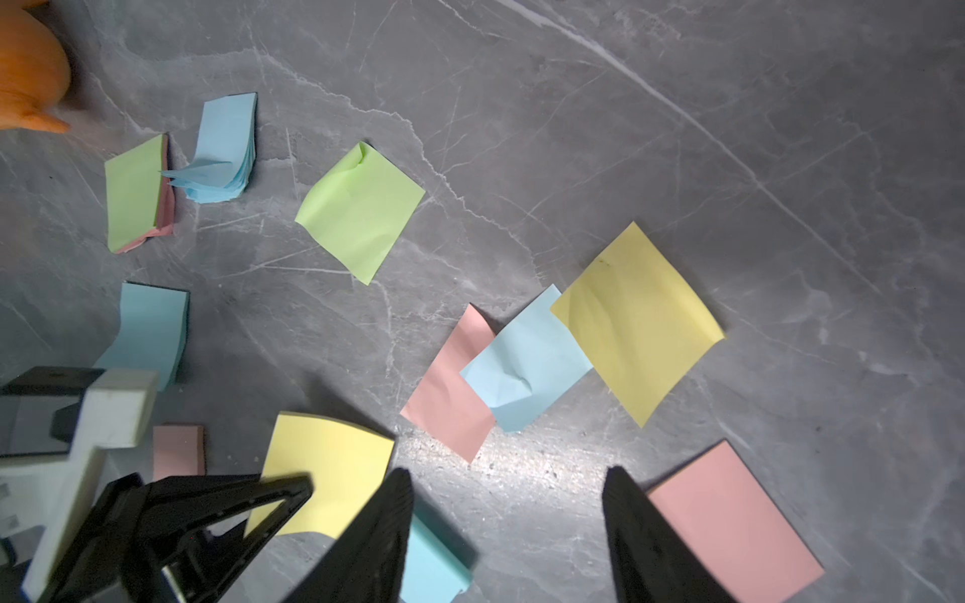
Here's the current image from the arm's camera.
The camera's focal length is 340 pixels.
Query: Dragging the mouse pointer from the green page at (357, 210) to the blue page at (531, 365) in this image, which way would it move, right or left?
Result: Right
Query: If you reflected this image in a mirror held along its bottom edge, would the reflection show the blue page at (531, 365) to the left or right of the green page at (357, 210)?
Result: Right
